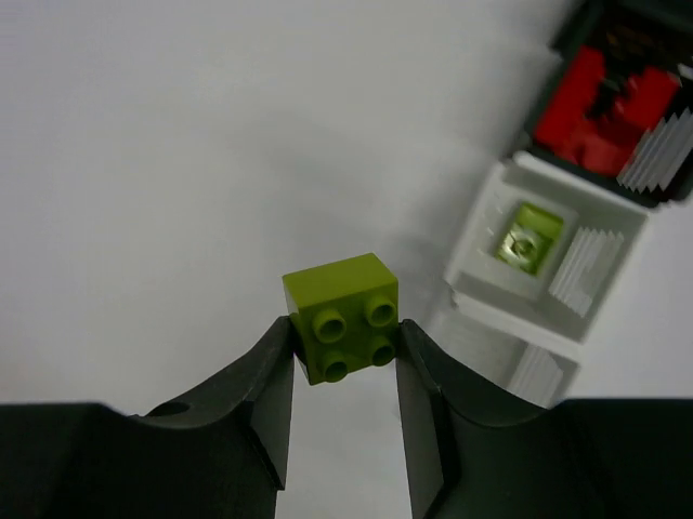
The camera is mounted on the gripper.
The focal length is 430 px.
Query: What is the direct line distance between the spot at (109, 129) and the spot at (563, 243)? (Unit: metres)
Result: 0.387 metres
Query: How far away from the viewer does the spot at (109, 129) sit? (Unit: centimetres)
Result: 37.1 centimetres
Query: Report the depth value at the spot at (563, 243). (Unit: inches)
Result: 12.1 inches
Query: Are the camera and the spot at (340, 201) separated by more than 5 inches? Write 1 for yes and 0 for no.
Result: 1
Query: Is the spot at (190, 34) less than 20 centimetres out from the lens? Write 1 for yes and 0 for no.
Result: 0
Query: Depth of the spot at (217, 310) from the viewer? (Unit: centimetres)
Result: 37.4 centimetres
